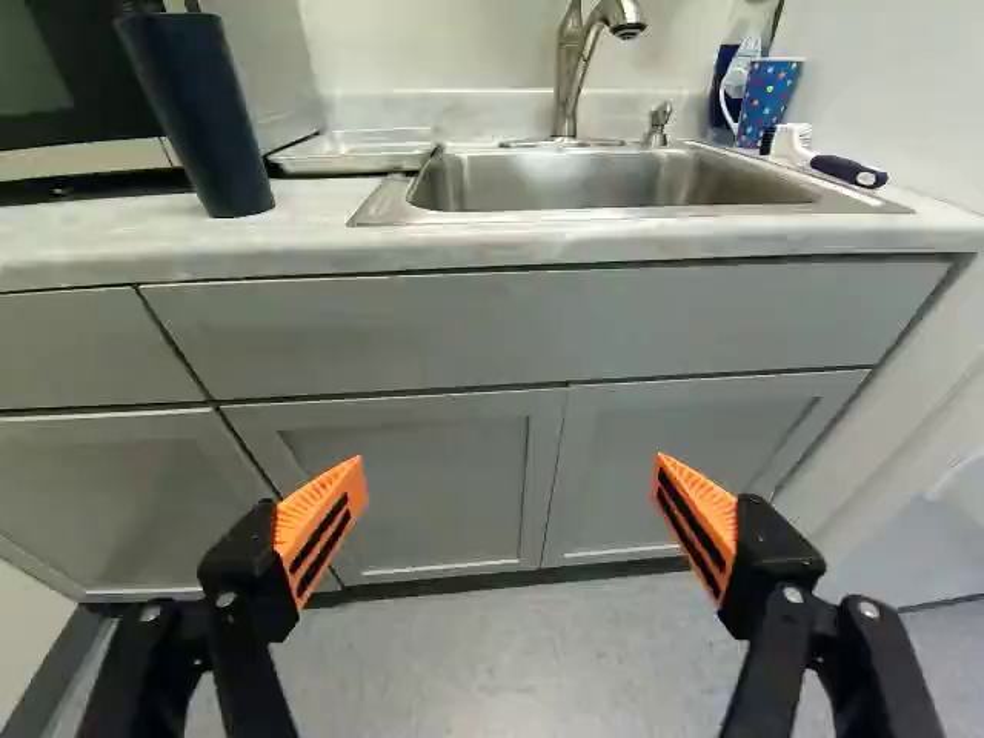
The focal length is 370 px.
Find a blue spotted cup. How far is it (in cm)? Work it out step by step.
Location: (769, 100)
Opposite edges: (744, 95), (786, 109)
Apparent size = sqrt((786 - 744)^2 + (109 - 95)^2) = 44 px
Actual size ≈ 8.3 cm
Depth = focal length * actual size / apparent size = 370 * 8.3 / 44 = 69.8 cm
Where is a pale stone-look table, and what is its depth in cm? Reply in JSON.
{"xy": [300, 231], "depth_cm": 36.7}
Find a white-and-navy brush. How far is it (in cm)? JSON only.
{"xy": [849, 171], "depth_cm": 50.9}
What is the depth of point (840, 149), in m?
0.593
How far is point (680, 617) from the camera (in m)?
0.868
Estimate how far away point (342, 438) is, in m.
0.531
